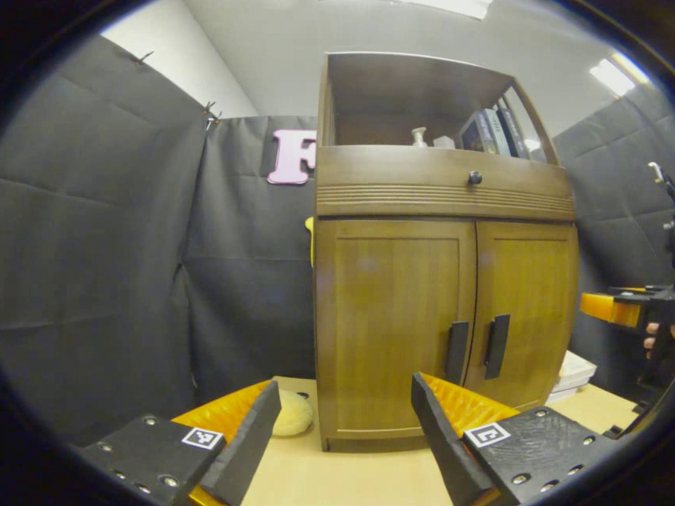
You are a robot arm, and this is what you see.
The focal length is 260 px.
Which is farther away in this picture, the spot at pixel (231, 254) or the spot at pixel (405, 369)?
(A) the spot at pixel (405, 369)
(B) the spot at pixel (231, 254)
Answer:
(B) the spot at pixel (231, 254)
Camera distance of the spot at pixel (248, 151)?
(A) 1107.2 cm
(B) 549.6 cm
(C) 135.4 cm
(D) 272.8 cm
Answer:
(C) 135.4 cm
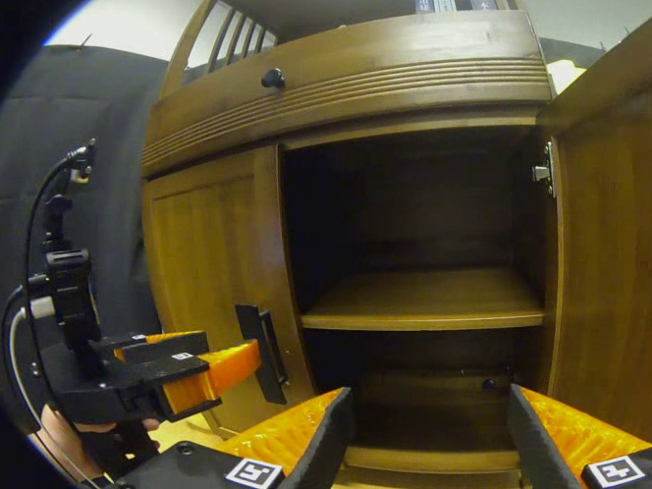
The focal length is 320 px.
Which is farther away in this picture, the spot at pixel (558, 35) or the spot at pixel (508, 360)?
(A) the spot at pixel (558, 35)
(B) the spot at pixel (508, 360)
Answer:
(A) the spot at pixel (558, 35)
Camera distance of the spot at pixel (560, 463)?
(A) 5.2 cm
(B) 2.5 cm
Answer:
(A) 5.2 cm
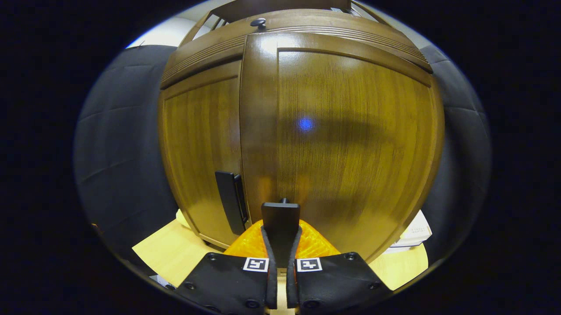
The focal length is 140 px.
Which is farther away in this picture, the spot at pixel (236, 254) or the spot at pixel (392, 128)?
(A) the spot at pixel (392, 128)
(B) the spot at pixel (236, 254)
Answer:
(A) the spot at pixel (392, 128)
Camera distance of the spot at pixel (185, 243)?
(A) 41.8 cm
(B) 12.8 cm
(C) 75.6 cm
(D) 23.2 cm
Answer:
(A) 41.8 cm
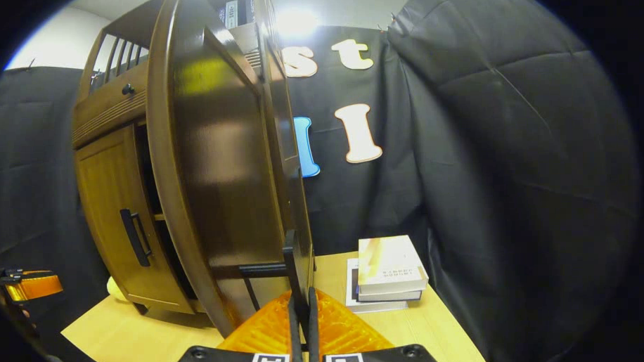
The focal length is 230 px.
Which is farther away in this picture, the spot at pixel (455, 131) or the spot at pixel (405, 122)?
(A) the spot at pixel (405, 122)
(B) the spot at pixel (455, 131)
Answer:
(A) the spot at pixel (405, 122)
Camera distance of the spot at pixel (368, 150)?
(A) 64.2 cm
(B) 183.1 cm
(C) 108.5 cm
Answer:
(C) 108.5 cm
